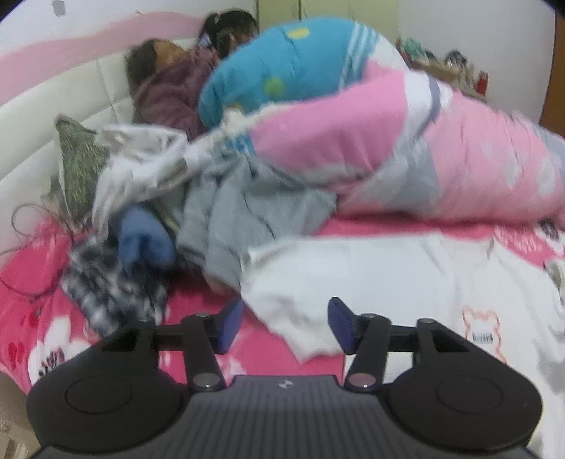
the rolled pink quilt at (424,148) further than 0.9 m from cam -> no
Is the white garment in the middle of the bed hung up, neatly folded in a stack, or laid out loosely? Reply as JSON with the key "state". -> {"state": "laid out loosely"}
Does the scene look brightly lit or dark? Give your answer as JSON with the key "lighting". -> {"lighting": "brightly lit"}
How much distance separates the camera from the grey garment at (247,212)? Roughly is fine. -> 0.44 m
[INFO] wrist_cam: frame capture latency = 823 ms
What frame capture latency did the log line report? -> The log line reported a frame capture latency of 823 ms.
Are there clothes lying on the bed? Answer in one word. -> Yes
